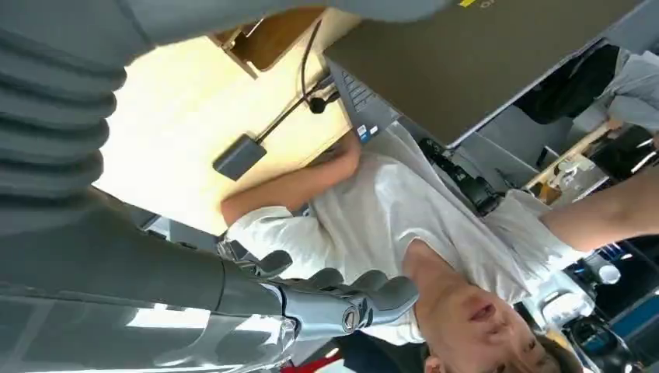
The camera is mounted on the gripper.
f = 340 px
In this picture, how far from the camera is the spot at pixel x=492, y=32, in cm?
33.4 centimeters
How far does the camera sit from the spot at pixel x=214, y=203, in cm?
57.3 centimeters
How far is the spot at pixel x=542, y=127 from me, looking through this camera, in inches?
95.8 inches
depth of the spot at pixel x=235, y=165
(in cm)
50.7 centimeters
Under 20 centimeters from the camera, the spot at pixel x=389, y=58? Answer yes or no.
no
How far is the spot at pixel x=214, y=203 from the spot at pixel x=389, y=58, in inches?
14.6 inches
